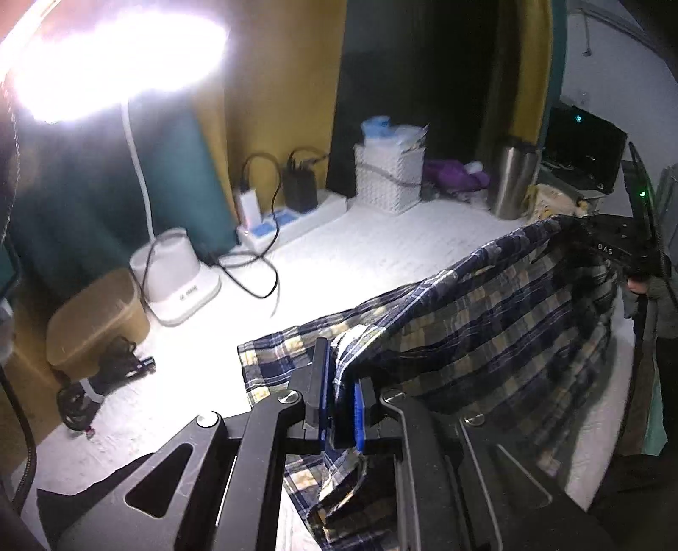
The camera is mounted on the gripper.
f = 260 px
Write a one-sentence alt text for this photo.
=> A black gripper holds a plaid cloth over a white table lit by a bright lamp, while another gripper holds the cloth's far end.
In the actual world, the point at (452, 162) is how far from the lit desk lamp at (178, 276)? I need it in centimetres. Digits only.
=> 53.7
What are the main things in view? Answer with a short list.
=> Plaid cloth, lamp, power strip, white basket, metal tumbler, plastic container, cables, grippers
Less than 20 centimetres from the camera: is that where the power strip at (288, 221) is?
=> No.
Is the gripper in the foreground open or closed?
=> Nearly closed, pinching the cloth
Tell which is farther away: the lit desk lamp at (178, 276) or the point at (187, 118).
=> lit desk lamp at (178, 276)
